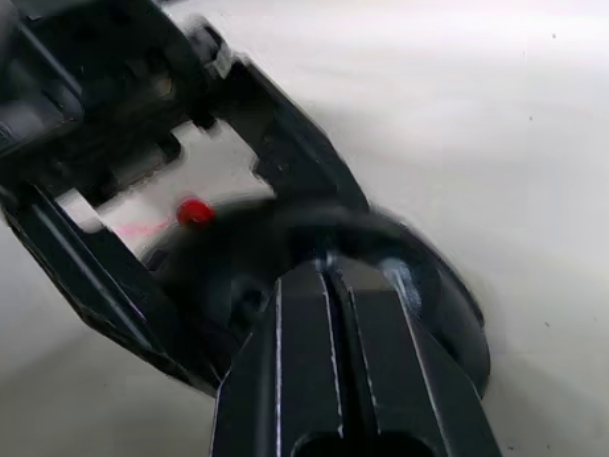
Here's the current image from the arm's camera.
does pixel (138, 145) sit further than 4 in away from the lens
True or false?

true

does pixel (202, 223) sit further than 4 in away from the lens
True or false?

true

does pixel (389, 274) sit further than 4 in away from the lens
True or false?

true

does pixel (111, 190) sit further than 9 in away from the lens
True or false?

false

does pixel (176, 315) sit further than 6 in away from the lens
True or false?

false

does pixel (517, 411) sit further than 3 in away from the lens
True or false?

true

